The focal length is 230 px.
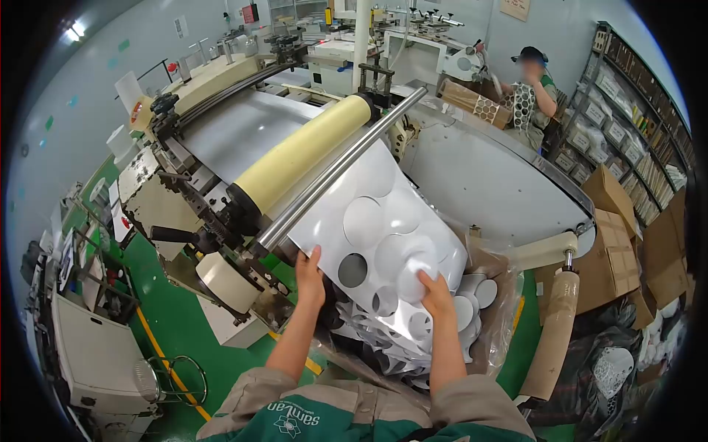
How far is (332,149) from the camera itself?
17.56 inches

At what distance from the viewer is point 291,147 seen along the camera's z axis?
15.66 inches

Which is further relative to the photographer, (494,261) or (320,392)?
(494,261)

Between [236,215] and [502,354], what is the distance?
780 mm

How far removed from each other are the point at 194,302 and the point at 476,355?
6.670 feet

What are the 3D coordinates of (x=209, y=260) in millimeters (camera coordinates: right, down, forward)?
(-298, 76, 391)

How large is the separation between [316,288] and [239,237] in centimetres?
16.9

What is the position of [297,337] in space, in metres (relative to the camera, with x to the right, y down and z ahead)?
(-0.103, 0.203, 0.357)

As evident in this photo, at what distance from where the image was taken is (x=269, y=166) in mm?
376

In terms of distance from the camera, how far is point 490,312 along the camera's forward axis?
0.67m

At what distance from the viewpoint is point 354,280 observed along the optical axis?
0.79 m

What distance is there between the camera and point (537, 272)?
1328 mm

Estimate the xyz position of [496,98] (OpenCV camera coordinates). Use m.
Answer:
(1.189, -1.053, 1.433)

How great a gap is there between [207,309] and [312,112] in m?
1.14

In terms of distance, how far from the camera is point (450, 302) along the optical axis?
419 millimetres

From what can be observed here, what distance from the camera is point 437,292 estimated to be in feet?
1.43

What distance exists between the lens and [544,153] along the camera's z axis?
175.7 centimetres

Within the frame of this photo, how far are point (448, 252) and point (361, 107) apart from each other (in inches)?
19.34

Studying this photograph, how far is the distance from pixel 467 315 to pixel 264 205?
0.63 metres
